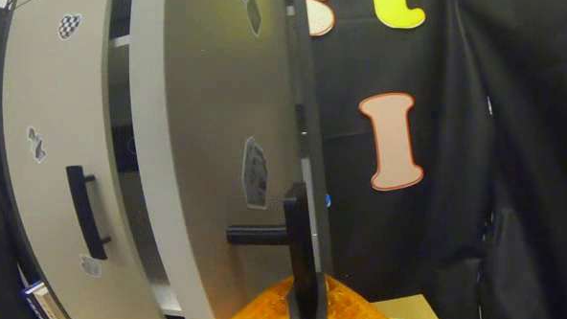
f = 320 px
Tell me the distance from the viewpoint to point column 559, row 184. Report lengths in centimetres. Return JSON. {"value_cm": 51.8}
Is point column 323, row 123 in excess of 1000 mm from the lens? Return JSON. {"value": false}
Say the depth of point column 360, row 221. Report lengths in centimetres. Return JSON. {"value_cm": 84.5}
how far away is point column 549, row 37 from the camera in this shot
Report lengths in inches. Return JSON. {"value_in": 17.8}
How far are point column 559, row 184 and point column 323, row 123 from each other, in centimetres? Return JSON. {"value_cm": 65.4}
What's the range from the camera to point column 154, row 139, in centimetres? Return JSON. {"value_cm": 10.2}
